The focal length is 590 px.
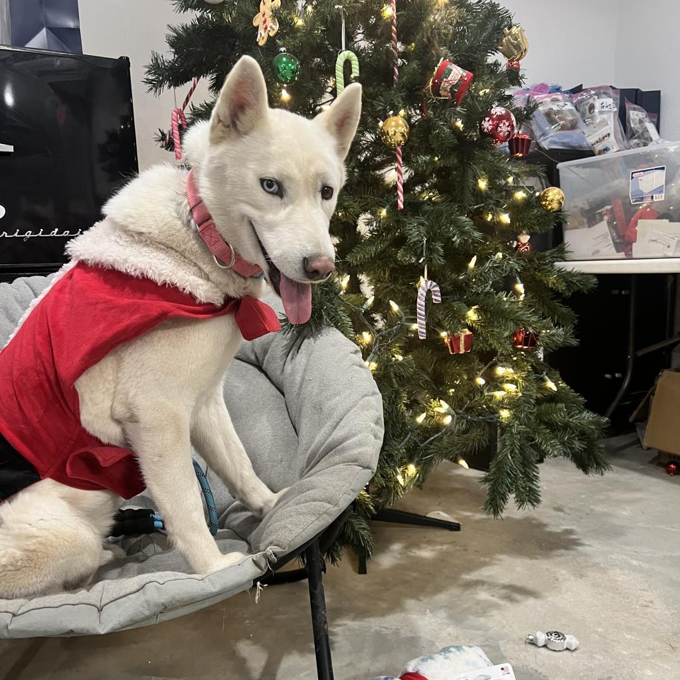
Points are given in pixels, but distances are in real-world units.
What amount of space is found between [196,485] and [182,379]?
18 cm

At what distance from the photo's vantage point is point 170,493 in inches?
36.5

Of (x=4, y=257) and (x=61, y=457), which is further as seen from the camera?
(x=4, y=257)

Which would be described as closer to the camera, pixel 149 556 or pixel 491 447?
pixel 149 556

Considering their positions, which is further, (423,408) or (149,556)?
(423,408)

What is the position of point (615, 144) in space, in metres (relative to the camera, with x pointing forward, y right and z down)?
(2.45, 1.14, -0.81)

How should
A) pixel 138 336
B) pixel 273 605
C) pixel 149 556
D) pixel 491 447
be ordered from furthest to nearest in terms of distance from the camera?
pixel 491 447
pixel 273 605
pixel 149 556
pixel 138 336

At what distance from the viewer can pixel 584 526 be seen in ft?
6.10

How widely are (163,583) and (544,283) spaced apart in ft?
4.91

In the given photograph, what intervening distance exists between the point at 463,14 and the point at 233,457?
4.43ft

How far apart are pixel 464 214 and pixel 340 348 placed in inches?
25.9

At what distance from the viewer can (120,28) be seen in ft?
7.28

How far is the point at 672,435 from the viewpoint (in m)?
2.30

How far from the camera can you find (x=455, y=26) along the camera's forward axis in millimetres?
1669

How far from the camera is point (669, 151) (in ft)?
6.79

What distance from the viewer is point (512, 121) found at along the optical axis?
1.58 metres

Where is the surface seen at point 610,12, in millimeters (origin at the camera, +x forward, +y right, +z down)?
(3268, 1493, -1805)

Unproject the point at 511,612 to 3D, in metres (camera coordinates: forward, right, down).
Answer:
(1.42, 0.41, 0.65)

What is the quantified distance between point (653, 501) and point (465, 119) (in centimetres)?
144

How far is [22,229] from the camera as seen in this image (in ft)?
5.77

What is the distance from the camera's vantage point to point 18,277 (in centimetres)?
177

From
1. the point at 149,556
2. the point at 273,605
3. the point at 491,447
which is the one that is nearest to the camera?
the point at 149,556

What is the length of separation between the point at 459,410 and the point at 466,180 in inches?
26.5
